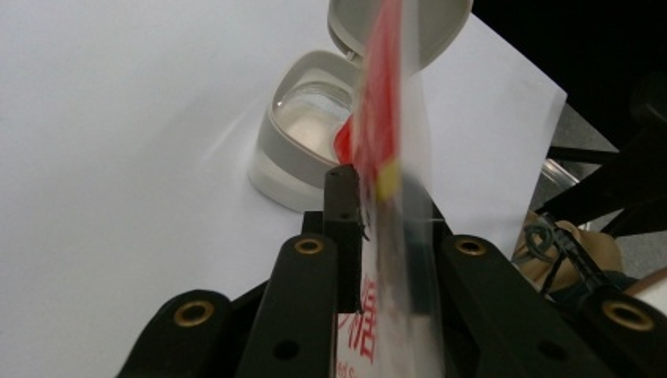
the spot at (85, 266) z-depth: 22.6 cm.
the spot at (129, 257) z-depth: 23.6 cm.
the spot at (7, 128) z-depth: 23.7 cm.
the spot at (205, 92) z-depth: 29.3 cm.
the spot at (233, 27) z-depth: 32.3 cm.
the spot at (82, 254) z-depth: 22.7 cm.
